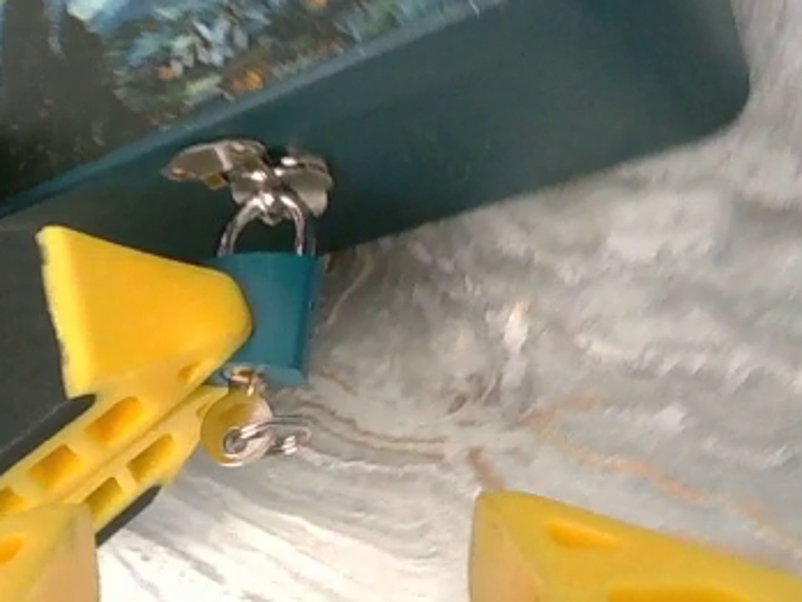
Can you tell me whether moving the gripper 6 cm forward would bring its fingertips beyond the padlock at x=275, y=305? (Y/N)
N.

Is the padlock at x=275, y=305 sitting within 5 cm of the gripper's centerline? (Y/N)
Y.

